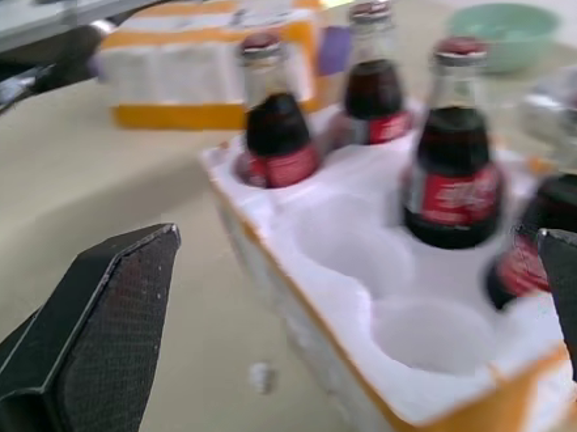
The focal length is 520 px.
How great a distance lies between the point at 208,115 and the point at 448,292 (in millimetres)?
394

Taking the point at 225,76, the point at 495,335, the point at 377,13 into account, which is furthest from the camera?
the point at 225,76

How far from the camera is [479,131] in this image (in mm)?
284

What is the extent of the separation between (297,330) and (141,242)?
245 millimetres

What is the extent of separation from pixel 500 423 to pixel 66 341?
237 millimetres

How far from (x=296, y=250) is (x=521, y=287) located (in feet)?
0.389

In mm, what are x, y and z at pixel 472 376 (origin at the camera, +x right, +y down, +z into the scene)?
(78, 68, 219)

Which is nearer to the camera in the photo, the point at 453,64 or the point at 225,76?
the point at 453,64

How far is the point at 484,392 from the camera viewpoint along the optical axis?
0.713 ft

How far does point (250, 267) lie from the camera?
14.68 inches

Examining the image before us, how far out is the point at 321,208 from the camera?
330 millimetres

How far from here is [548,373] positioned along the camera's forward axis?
23.7 centimetres

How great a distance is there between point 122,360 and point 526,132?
0.513m

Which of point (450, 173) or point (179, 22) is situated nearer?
point (450, 173)

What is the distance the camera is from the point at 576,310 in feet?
0.293

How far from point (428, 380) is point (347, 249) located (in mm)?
111

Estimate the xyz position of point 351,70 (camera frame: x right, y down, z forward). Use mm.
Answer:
(44, -102, 359)

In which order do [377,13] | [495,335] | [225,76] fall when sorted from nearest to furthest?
[495,335], [377,13], [225,76]

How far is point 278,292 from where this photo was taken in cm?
32.8

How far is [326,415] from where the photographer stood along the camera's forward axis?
12.27 inches

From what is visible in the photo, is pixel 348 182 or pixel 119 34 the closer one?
pixel 348 182

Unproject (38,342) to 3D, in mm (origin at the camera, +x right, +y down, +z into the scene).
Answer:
(-30, 15, 62)

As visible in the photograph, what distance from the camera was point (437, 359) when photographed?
0.237 m
